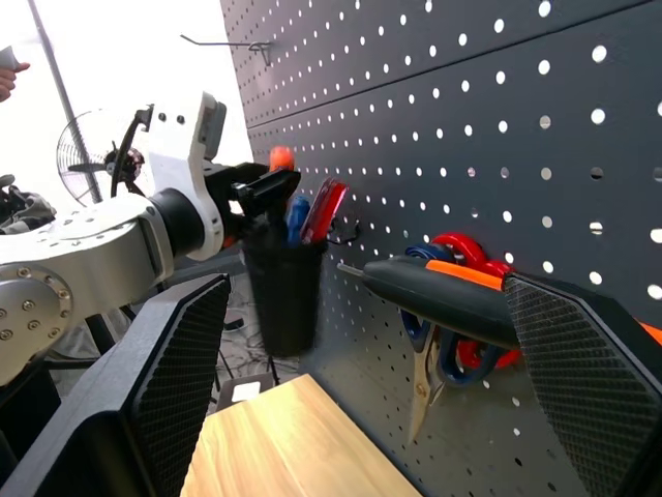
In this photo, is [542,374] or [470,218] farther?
[470,218]

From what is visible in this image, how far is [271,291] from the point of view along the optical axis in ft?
1.149

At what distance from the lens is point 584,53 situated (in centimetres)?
16.2

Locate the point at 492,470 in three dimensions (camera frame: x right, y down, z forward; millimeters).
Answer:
(120, 159, 290)

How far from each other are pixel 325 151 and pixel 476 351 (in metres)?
0.228

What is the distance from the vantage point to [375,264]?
157 millimetres

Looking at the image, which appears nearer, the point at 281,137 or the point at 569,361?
the point at 569,361

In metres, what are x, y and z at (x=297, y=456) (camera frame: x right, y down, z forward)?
(-0.034, 0.248, 0.485)

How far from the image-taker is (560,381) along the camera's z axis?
0.268 feet

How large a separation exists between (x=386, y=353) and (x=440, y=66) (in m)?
0.261

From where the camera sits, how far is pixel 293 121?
44.6 cm

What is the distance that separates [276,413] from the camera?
1.869 feet

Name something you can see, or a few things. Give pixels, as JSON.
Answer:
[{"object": "black cup", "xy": [284, 294]}]

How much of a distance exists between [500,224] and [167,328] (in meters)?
0.195

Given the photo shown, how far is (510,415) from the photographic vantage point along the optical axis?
0.258m

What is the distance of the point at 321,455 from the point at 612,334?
47.3 centimetres

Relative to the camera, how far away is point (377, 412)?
458 mm

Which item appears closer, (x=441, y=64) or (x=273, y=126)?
(x=441, y=64)
